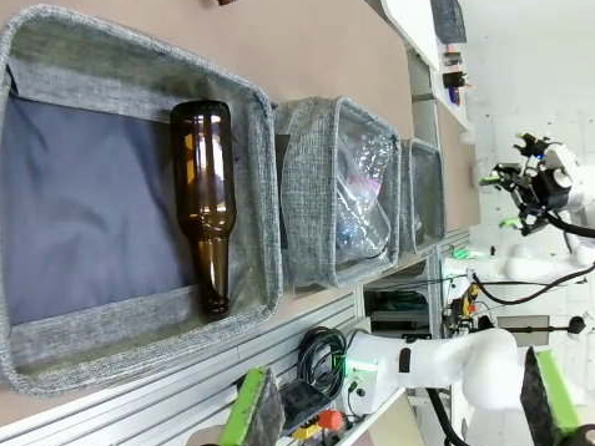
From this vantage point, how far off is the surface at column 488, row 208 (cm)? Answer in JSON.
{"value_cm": 310.7}

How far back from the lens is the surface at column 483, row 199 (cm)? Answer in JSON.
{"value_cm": 313.7}

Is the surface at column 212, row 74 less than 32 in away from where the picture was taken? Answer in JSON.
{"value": true}

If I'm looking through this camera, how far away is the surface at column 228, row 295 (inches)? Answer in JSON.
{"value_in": 17.0}

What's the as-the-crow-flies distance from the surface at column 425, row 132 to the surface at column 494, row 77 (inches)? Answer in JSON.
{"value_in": 71.9}

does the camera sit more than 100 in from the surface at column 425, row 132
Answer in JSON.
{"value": false}

